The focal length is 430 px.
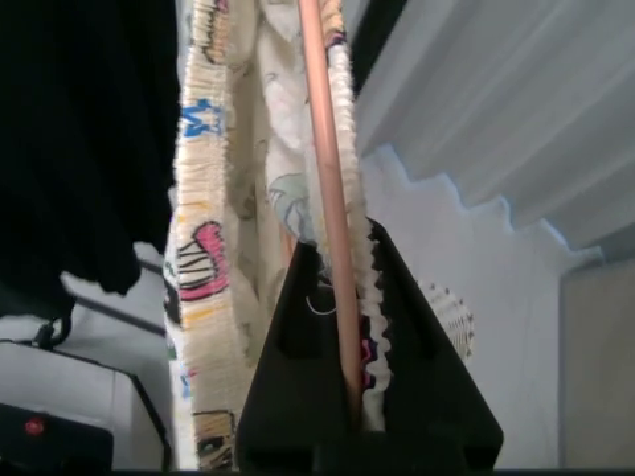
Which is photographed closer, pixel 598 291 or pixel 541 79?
pixel 541 79

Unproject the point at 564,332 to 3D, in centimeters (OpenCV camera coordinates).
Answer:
(77.9, 29.9, 136.4)

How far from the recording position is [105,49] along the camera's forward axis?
37.2 centimetres

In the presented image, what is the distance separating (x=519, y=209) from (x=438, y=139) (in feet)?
1.29

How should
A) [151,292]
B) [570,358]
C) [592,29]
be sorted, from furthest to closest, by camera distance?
[570,358]
[151,292]
[592,29]

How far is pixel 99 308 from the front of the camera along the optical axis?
1.03 metres

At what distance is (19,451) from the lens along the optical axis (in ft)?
2.29

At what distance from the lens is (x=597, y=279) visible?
133.9 cm

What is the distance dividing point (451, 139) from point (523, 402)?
79.8 centimetres

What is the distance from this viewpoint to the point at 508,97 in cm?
111.0

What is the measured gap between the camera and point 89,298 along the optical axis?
1036mm

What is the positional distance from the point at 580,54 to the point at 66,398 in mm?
1256

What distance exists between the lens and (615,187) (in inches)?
48.13

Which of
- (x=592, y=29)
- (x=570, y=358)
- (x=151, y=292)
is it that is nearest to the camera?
(x=592, y=29)

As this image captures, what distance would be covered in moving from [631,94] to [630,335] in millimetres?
640

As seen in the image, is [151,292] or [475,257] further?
[475,257]

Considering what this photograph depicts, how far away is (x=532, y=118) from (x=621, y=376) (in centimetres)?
72.8

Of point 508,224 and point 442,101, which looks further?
point 508,224

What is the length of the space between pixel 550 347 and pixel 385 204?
678 mm

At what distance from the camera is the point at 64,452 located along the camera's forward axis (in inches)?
28.08

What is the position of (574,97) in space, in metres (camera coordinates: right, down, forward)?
(0.610, -0.335, 1.021)

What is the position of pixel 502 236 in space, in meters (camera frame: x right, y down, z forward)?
(0.620, -0.007, 1.452)

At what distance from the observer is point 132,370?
1008mm
